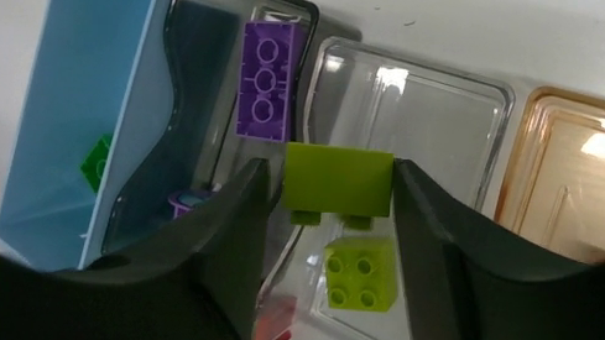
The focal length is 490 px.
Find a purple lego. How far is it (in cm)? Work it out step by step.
Location: (271, 43)
Endpoints: (258, 137), (276, 22)
Apparent span = √((276 − 258)² + (137 − 22)²) = 116 px
Physical span ≈ 6.2 cm
Depth = focal length × physical span ÷ apparent span = 490 × 6.2 ÷ 116 = 26.2 cm
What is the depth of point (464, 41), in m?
0.243
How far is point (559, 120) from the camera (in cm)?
22.5
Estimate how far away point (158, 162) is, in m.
0.273
